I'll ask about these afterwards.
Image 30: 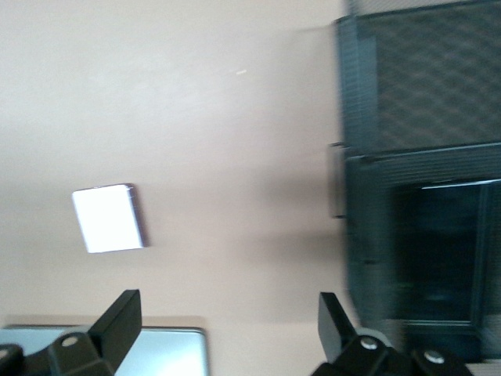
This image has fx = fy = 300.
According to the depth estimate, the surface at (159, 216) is 39cm from the camera.
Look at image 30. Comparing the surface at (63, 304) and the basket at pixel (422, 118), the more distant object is the surface at (63, 304).
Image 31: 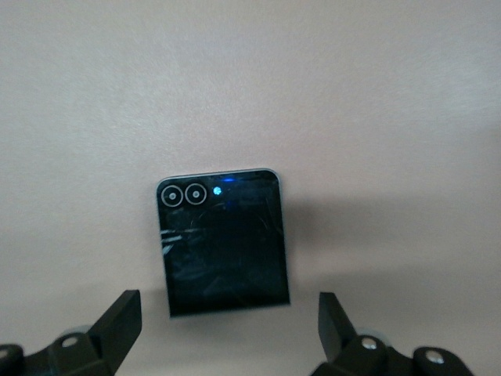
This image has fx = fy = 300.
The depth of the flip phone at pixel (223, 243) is 18cm.
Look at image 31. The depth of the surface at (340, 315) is 12cm.
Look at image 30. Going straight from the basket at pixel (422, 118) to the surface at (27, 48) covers 47cm.
